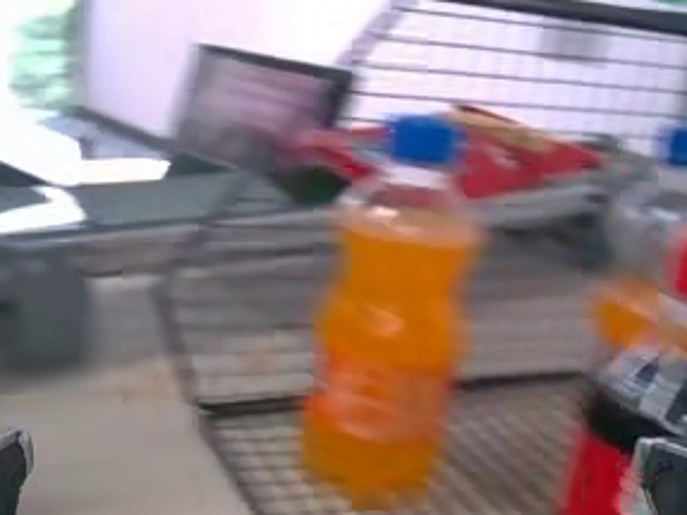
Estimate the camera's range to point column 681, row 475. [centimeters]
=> 9.7
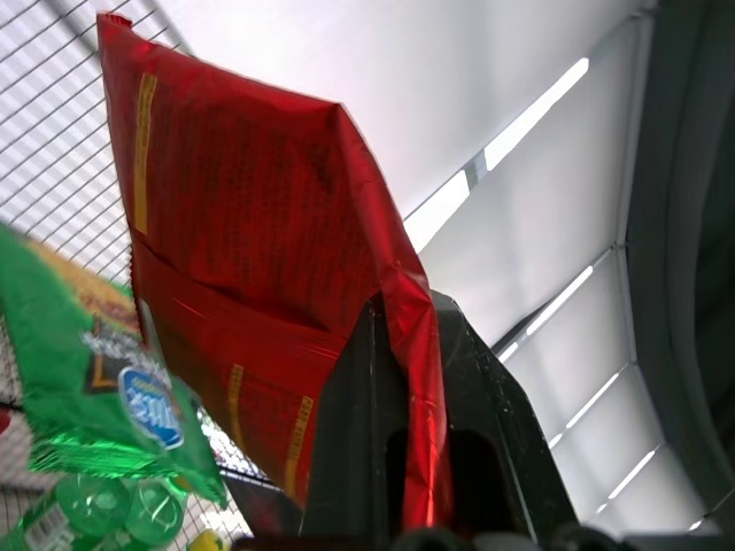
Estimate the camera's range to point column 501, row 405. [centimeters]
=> 6.6
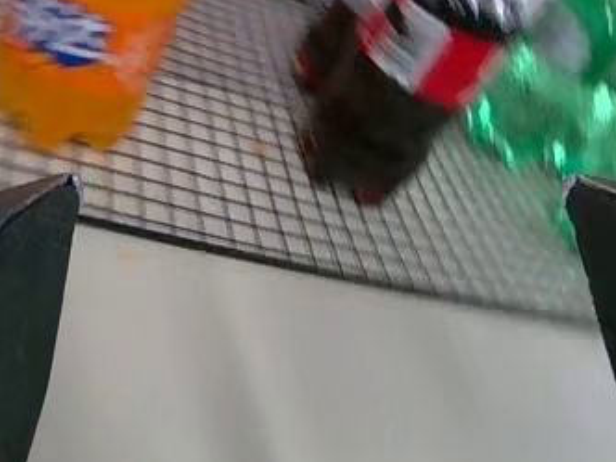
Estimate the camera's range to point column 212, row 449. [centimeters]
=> 22.3
